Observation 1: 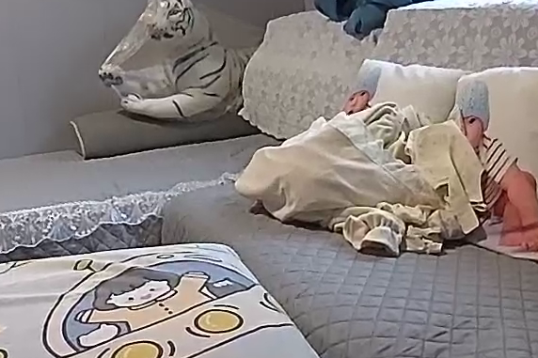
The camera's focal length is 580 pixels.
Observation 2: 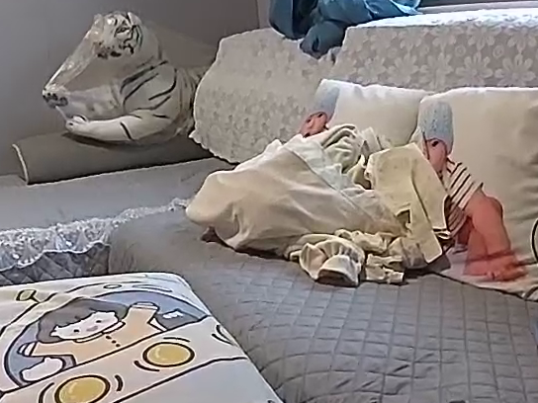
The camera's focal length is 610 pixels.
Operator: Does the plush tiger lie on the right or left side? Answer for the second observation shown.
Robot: left
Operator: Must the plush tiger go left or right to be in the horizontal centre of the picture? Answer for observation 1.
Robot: right
